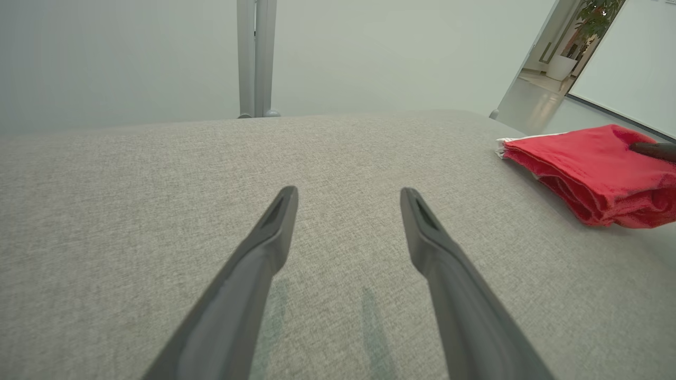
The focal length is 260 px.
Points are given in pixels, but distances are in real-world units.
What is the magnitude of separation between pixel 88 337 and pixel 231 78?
52.7cm

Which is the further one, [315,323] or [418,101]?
[418,101]

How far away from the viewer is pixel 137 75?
445 mm

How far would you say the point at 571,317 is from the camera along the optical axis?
156mm

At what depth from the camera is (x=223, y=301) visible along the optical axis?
6.1cm

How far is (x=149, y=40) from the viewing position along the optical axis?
1.396 ft

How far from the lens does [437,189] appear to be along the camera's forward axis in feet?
0.775

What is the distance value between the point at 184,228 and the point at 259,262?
0.101 metres

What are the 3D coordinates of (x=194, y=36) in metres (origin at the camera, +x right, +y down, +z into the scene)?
(-0.256, -0.263, 0.455)

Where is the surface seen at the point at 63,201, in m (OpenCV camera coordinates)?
(-0.164, 0.012, 0.147)

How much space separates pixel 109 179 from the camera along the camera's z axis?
170 millimetres

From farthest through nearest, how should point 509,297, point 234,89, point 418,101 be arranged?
point 418,101 → point 234,89 → point 509,297

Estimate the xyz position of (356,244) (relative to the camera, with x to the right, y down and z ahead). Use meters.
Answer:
(0.013, 0.040, 0.165)

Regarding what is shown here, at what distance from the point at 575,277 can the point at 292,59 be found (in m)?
0.594

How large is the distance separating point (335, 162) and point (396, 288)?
0.423ft

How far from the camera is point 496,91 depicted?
1.032 m

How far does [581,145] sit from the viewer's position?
0.962ft

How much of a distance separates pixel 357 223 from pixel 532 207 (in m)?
0.193

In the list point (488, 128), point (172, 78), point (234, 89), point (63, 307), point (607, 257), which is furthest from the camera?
point (234, 89)

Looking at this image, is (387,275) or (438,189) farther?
(438,189)

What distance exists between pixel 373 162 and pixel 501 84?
1.061 m

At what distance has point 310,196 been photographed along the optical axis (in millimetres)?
194

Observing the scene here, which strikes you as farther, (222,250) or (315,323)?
(222,250)
